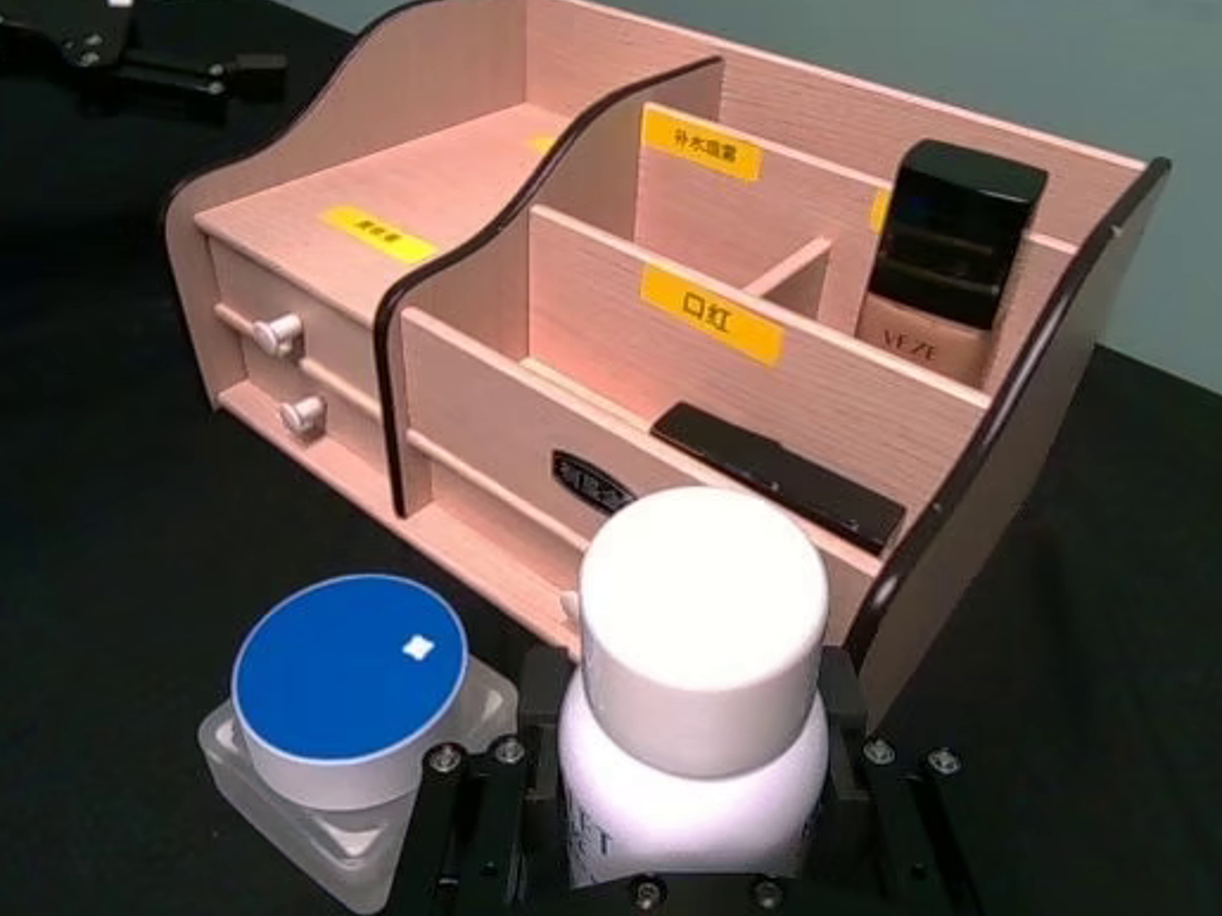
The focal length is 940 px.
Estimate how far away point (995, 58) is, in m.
0.452
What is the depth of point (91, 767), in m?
0.251
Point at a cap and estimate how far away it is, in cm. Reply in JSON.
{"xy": [705, 587], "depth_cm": 12.3}
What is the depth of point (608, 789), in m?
0.127
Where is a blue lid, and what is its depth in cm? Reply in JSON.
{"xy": [352, 665], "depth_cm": 21.9}
